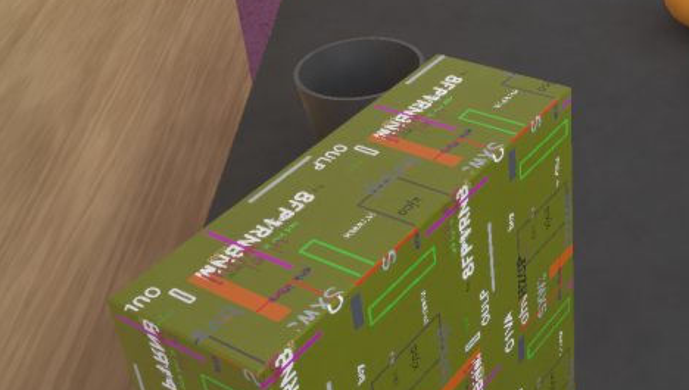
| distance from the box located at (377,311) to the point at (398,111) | 8.8 cm |
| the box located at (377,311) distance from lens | 30.9 cm |
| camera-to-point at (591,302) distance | 59.8 cm |
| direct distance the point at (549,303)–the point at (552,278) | 1.1 cm |
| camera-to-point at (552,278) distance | 40.3 cm |
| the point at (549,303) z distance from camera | 40.7 cm |
